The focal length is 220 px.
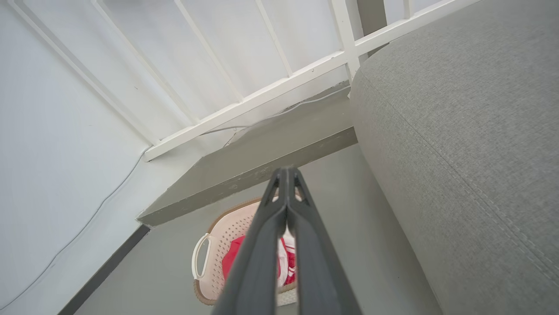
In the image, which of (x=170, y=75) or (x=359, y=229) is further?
(x=170, y=75)

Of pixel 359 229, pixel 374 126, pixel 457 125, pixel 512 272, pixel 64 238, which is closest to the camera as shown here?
pixel 512 272

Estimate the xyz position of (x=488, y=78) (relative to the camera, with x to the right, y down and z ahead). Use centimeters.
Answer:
(23.1, -8.6, 22.7)

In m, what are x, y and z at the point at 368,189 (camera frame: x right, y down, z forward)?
(0.246, 0.091, 0.589)

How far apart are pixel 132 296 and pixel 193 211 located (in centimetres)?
34.0

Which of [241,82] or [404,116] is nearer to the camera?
[404,116]

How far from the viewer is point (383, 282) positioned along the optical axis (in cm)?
42.2

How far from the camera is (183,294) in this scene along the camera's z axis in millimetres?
627

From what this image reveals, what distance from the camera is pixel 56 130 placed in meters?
0.673

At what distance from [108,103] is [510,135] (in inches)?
39.35

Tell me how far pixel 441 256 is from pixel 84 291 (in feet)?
3.899

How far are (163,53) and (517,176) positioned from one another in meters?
1.026

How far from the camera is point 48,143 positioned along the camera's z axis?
664mm

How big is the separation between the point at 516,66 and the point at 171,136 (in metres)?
0.934

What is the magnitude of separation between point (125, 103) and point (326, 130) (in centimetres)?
75.0

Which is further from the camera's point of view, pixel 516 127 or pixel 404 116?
pixel 404 116

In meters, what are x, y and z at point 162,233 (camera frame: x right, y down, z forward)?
(-0.490, 0.322, 0.883)

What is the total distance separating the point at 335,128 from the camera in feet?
2.416

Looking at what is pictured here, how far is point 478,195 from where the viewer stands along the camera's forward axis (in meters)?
0.179

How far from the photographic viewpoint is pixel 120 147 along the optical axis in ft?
2.661

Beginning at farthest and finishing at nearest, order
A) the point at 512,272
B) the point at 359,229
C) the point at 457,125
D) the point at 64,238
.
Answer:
the point at 64,238 → the point at 359,229 → the point at 457,125 → the point at 512,272

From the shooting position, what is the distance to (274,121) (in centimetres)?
98.2

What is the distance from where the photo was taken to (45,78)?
62.8 cm
